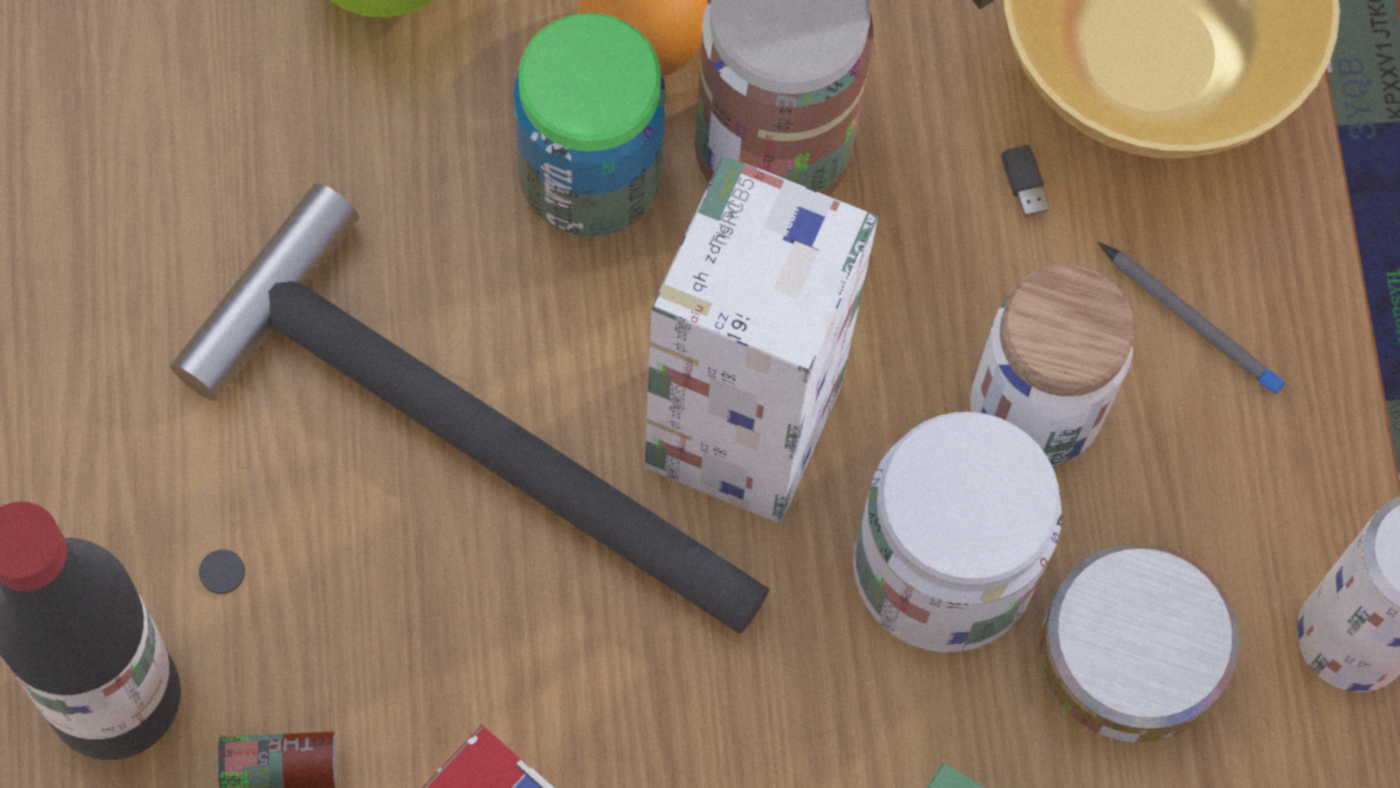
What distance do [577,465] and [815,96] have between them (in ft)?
0.657

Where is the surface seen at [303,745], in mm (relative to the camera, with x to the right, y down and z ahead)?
(-173, 153, 1302)

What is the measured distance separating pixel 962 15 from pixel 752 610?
0.328 metres

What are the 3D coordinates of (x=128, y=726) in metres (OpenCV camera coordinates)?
(-0.245, 0.142, 1.281)

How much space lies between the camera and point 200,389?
1.373 metres

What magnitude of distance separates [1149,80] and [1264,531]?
231mm

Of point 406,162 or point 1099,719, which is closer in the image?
point 1099,719

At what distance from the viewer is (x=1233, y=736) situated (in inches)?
52.84

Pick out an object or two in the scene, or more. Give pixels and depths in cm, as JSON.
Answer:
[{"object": "pen", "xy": [1194, 319], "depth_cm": 140.3}, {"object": "jar", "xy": [590, 124], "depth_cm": 131.7}]

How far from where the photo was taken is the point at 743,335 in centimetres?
118.7

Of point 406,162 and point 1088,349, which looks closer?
point 1088,349

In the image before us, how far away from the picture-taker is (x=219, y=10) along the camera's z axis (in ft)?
4.761

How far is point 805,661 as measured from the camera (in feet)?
4.422

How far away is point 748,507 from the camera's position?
1.366 metres

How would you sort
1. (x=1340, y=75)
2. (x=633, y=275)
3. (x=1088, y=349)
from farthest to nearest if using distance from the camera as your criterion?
1. (x=1340, y=75)
2. (x=633, y=275)
3. (x=1088, y=349)

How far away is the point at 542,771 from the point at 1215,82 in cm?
46.8

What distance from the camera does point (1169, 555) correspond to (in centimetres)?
133.4

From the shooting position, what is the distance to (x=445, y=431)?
4.460 ft
